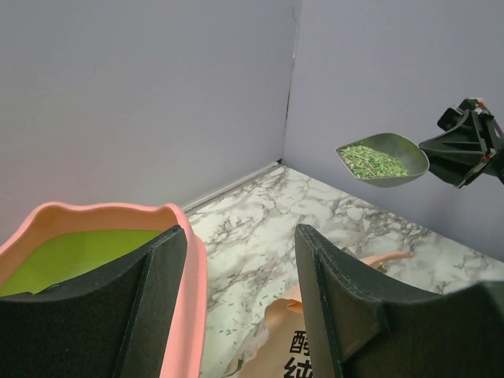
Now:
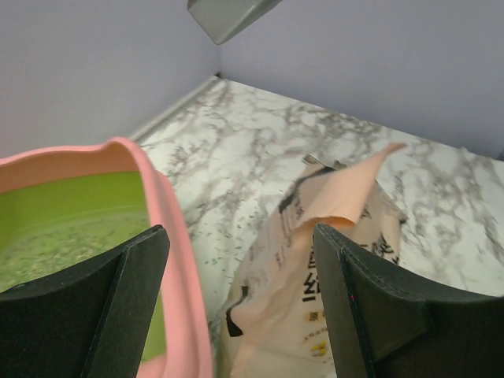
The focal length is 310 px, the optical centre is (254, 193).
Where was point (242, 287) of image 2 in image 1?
[239, 361]
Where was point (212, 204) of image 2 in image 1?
[241, 277]
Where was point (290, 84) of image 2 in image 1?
[343, 178]
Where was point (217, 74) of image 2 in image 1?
[279, 160]
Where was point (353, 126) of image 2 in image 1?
[399, 226]
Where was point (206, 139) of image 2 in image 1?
[253, 217]
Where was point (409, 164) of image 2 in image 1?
[456, 277]
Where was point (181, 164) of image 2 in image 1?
[224, 235]
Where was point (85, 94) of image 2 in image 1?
[160, 164]
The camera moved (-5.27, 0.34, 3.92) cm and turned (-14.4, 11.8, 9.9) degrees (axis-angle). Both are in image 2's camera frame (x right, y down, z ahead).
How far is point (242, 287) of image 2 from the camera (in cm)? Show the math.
Same point in image 1: (239, 361)
Lens distortion: small
Corrected for the turn = (239, 361) rotated by (14.4, -11.8, -9.9) degrees = (199, 278)
Shift in x = 199 - 242 = -43 px
Pixels from centre = 199 - 254 = -55 px
Depth = (focal length * move right - pixels from centre * move ahead) / shift = (310 * (-5.27) - (-55) * 3.92) / (-43) = (-1633.7 - (-215.6)) / (-43) = -1418.1 / (-43) = 33.0 cm
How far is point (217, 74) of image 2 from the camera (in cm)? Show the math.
Same point in image 1: (279, 160)
Lens distortion: small
Corrected for the turn = (279, 160) rotated by (14.4, -11.8, -9.9) degrees = (201, 78)
Shift in x = 201 - 217 = -16 px
Pixels from centre = 201 - 254 = -53 px
Depth = (focal length * move right - pixels from centre * move ahead) / shift = (310 * (-5.27) - (-53) * 3.92) / (-16) = (-1633.7 - (-207.76)) / (-16) = -1425.94 / (-16) = 89.1 cm
